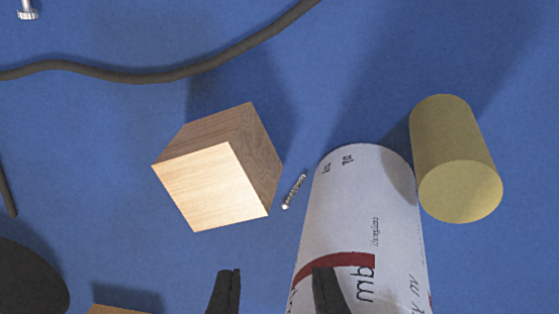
[request] which of the block at (220, 169) and the cylinder at (452, 161) does the camera see from farther away
[reply] block
[request] What is the distance between the camera and the point at (51, 167)? Answer in cm. Round it. Digits only.
[reply] 27
[request] What's the 3D distance the cylinder at (452, 161) to the can at (364, 242)? Answer in cm. Round it. Digits only.
[reply] 4
[request] Given the can at (364, 242) and the point at (539, 188), return the one farther from the camera.
[reply] point at (539, 188)
